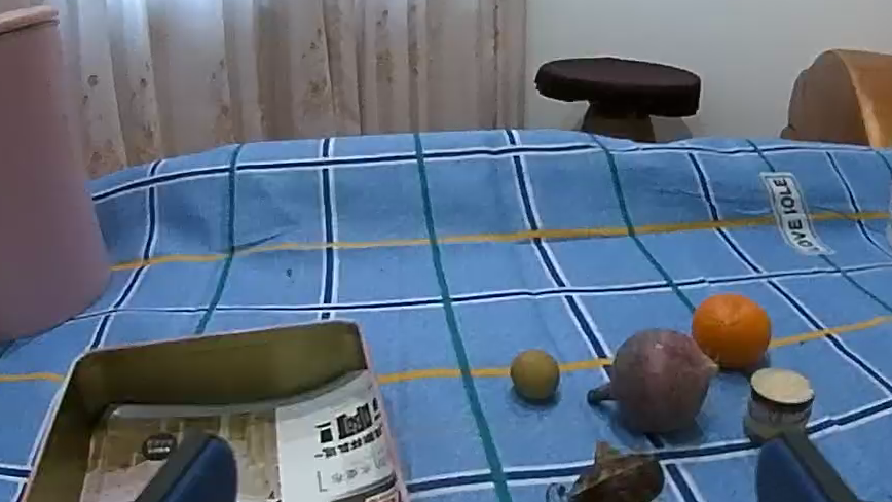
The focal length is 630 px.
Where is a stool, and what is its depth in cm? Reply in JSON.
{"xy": [623, 91], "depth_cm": 208.3}
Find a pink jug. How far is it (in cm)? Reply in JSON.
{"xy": [11, 211], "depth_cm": 32.2}
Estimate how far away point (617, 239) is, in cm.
48.2
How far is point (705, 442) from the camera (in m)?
0.284
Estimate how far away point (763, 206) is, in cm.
50.6
